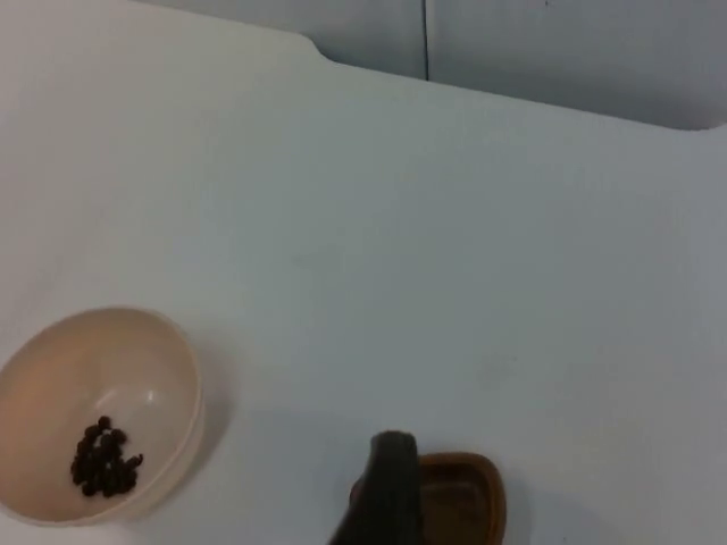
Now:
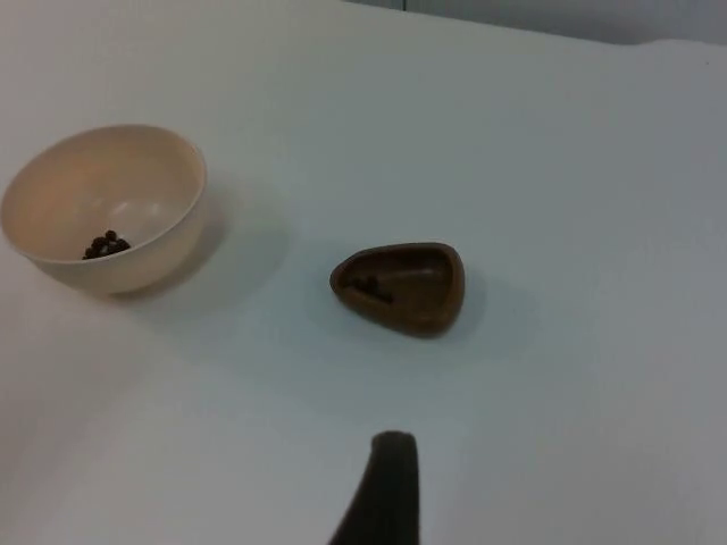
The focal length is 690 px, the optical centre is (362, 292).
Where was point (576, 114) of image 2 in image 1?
[629, 235]
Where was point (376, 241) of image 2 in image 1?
[400, 428]
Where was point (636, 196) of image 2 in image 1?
[704, 363]
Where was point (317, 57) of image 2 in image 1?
[326, 151]
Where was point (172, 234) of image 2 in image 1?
[165, 474]
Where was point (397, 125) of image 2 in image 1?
[419, 253]
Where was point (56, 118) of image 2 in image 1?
[38, 247]
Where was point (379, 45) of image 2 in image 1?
[397, 132]
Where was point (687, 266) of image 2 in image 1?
out of view
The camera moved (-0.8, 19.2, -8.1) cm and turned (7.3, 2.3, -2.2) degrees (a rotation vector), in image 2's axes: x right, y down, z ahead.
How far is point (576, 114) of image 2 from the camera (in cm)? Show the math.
Match in image 1: (629, 235)
Lens distortion: small
With the camera's turn undone = (629, 235) rotated by (-7.3, -2.3, 2.2) degrees = (598, 333)
Parallax in y = 333 - 114 = 219 px
Pixels from centre = 333 - 292 = 41 px
Depth = (focal length * move down - pixels from centre * move ahead) / parallax = (690 * 19.2 - 41 * (-8.1)) / 219 = (13248 - (-332.1)) / 219 = 13580.1 / 219 = 62.0 cm
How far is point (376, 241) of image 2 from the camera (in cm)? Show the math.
Match in image 1: (400, 428)
Lens distortion: small
With the camera's turn undone = (400, 428) rotated by (-7.3, -2.3, 2.2) degrees = (366, 523)
Parallax in y = 523 - 241 = 282 px
Pixels from centre = 523 - 292 = 231 px
Depth = (focal length * move down - pixels from centre * move ahead) / parallax = (690 * 19.2 - 231 * (-8.1)) / 282 = (13248 - (-1871.1)) / 282 = 15119.1 / 282 = 53.6 cm
